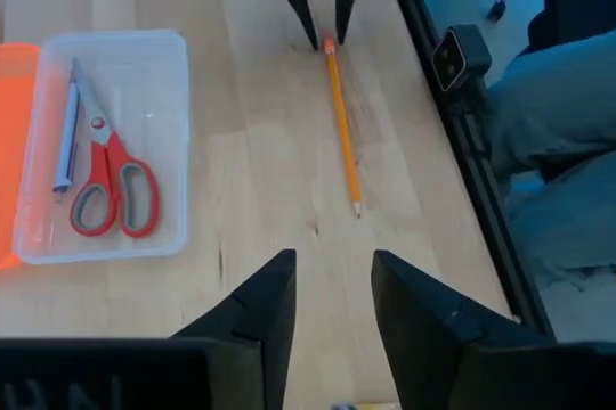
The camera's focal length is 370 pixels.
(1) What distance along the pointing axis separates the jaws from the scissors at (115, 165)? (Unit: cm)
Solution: 23.5 centimetres
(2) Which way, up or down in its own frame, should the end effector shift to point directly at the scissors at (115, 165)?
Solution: down
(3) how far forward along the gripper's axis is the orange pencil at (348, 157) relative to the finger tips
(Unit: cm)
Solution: 24.7 centimetres
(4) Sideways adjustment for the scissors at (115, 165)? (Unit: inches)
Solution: left 7.1 inches
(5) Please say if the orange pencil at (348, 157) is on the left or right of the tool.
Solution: right
